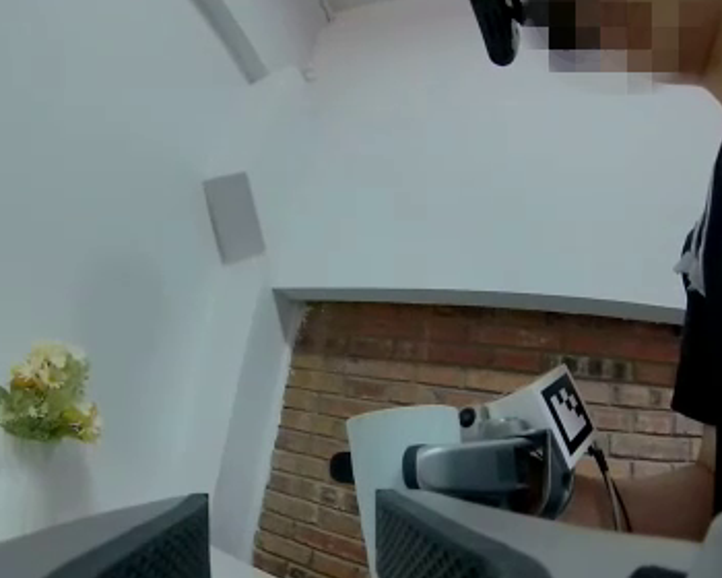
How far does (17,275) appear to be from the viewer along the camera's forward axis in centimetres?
31.5

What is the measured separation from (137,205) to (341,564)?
0.96 metres

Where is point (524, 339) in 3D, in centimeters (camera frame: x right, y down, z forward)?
(40.7, 11.2, 74.7)

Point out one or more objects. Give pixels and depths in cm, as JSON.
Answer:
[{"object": "cup", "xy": [382, 469], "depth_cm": 16.1}]

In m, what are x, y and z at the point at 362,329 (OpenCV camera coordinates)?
(0.004, 0.109, 0.854)

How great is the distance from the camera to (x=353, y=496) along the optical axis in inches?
25.82

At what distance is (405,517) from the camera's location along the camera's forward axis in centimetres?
7.1

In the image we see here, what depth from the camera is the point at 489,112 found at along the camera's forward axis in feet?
2.98

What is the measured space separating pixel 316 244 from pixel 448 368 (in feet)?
1.51

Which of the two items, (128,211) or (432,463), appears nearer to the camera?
(432,463)

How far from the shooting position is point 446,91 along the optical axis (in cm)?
99.0

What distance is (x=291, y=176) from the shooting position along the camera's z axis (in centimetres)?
91.6

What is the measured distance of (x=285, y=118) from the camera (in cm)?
91.5

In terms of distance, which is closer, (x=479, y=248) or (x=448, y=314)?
(x=479, y=248)

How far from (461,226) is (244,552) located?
100.8cm

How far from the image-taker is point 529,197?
2.474ft

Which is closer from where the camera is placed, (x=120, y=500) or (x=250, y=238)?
(x=120, y=500)

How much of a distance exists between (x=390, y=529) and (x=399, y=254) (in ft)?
2.32
